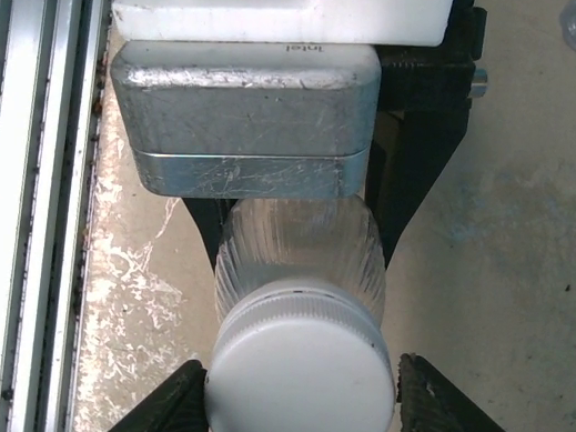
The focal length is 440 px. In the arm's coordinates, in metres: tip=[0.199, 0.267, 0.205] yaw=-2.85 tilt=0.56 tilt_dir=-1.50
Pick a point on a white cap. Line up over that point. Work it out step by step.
White cap: at (300, 390)
Going straight down, the gripper lands at: (305, 380)
Offset right in the image ≈ -0.002 m
Offset up in the image ≈ 0.001 m
Image right, in the arm's axes = (cos(yaw), sin(yaw)) = (cos(-2.85), sin(-2.85)) = (-0.958, -0.287)
Image up, in the arm's axes = (-sin(yaw), cos(yaw)) = (0.287, -0.958)
Move = offset right × image right + offset up × image up = -0.002 × (-0.958, -0.287) + 0.001 × (0.287, -0.958) = (0.002, 0.000) m
New position = tip + move = (0.199, 0.267) + (0.002, 0.000) = (0.201, 0.267) m
Distance to move = √(0.002² + 0.000²) = 0.002 m
Lined up before moving (within 0.02 m)? 0.002 < 0.02, so yes
